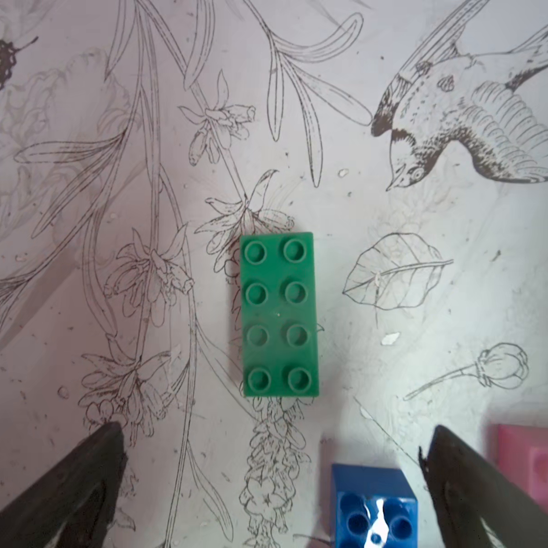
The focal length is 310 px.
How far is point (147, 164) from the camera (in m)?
0.16
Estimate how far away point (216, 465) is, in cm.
14.7
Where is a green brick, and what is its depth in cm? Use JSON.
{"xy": [279, 313], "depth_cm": 12.7}
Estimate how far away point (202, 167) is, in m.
0.15
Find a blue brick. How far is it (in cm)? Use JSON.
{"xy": [373, 503], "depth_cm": 12.1}
